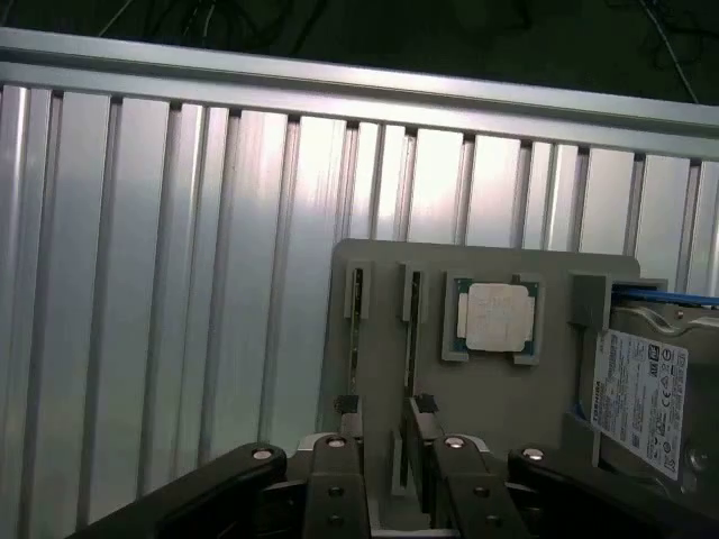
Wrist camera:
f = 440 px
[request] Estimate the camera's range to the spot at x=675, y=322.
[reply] ~21.4 centimetres
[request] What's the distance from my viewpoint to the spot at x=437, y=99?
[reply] ~31.9 centimetres
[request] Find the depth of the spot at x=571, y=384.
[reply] ~31.1 centimetres
